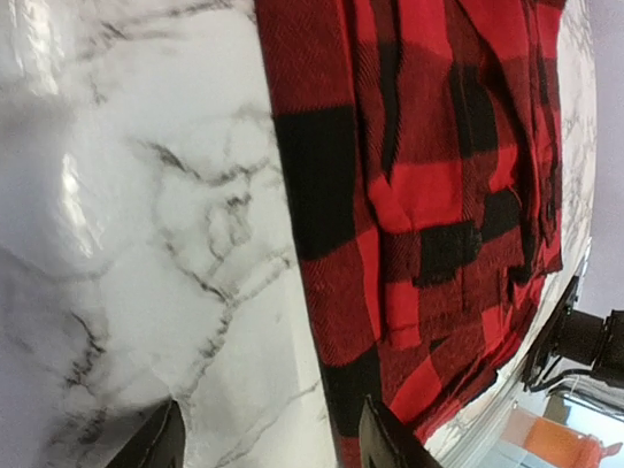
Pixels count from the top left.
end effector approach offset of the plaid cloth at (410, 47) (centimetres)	5.4
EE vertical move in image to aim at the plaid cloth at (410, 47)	up
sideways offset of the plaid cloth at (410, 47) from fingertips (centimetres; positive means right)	4.2
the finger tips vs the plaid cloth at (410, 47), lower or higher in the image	lower
